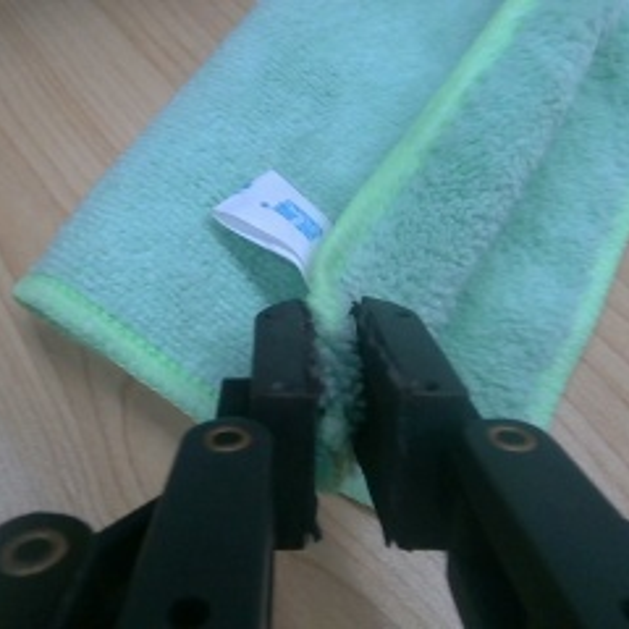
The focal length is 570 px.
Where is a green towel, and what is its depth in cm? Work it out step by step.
Pixel: (465, 121)
Endpoints: (201, 73), (606, 288)
Span in the image = √((606 − 201)² + (288 − 73)²) = 459 px
True span ≈ 12.3 cm
Depth = focal length × true span / span in the image = 570 × 12.3 / 459 = 15.3 cm
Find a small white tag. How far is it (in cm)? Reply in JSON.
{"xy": [268, 216], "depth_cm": 13.0}
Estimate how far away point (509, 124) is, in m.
0.141
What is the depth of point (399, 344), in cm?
8.6
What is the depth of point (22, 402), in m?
0.132
